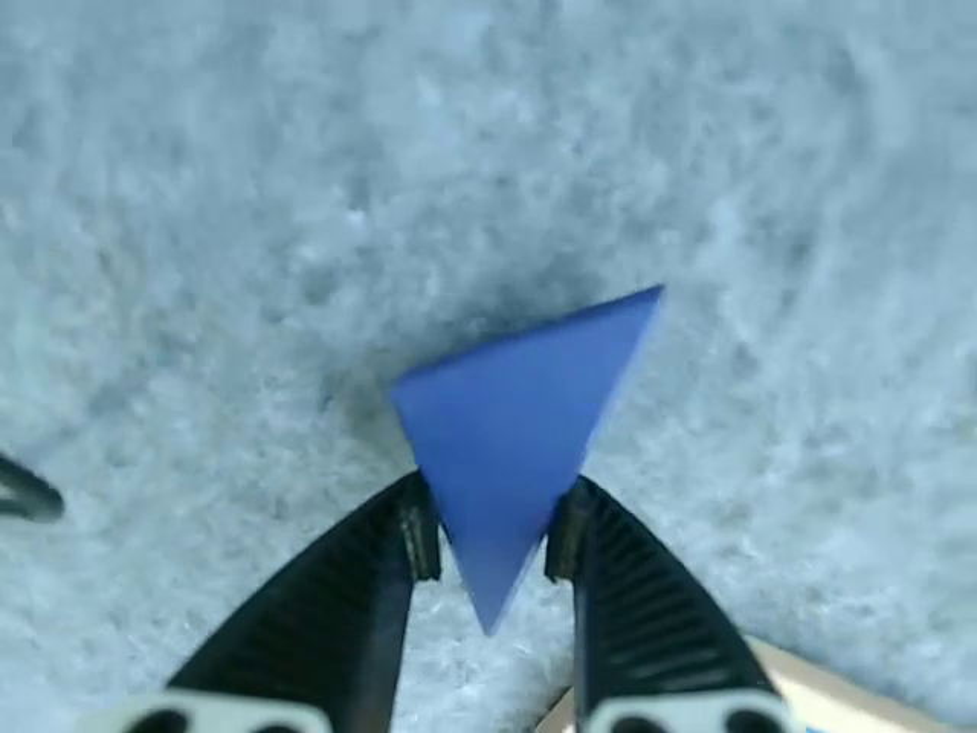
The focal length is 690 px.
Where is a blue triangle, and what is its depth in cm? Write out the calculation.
Location: (513, 435)
Endpoints: (411, 371), (581, 463)
Size in the image = sqrt((581 - 411)**2 + (463 - 371)**2) = 193 px
Real size ~ 3.2 cm
Depth = focal length * real size / size in the image = 690 * 3.2 / 193 = 11.4 cm
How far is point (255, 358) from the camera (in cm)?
12.3
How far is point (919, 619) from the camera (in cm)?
14.5
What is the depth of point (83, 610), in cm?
15.2
